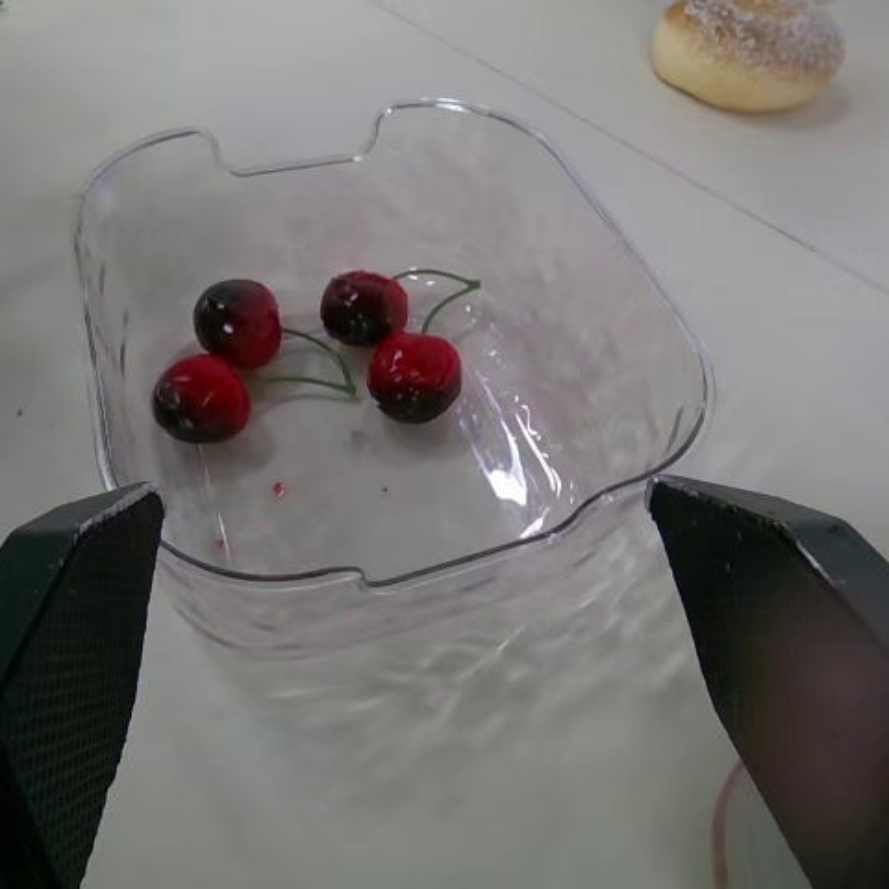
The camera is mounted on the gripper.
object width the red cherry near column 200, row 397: 30 millimetres.
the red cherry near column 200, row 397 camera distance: 231 millimetres.
